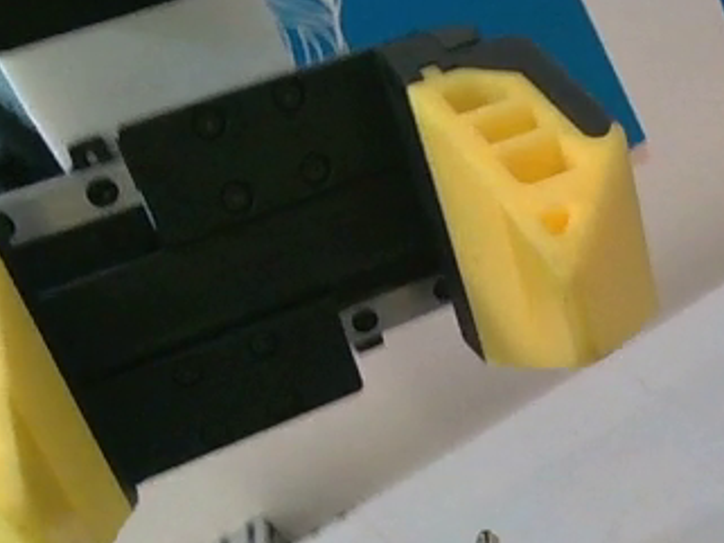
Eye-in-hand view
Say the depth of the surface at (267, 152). About 17.4cm.
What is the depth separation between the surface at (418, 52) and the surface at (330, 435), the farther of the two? About 67.1cm.
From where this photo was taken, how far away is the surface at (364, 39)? About 71.4cm.
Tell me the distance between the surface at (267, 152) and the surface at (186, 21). About 2.7cm.
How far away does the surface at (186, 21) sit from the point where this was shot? About 17.1cm.
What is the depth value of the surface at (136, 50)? About 17.3cm.
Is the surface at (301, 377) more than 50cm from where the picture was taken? No.
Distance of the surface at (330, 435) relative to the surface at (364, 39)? About 36.1cm.
